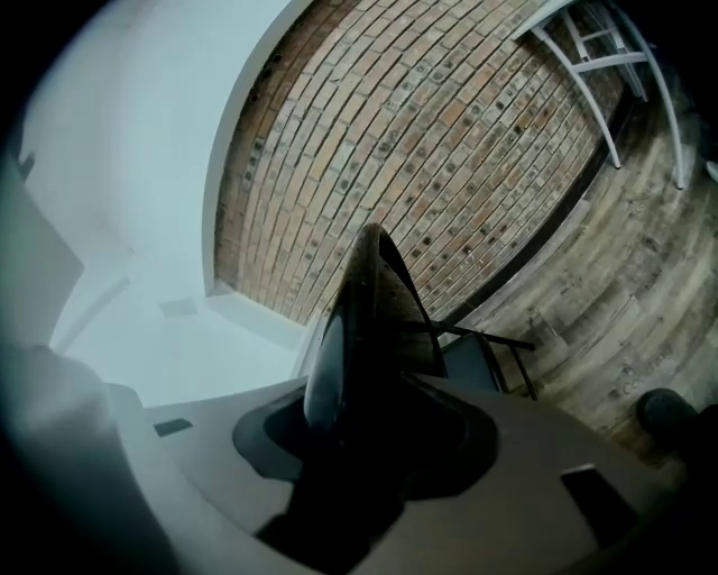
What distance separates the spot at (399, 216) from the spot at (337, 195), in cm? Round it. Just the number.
25
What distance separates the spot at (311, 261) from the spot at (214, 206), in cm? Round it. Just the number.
53
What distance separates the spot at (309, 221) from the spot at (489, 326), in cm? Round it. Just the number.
95
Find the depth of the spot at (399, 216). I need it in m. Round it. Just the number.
0.61
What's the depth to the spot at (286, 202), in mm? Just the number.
615
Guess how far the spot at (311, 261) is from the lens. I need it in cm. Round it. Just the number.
76
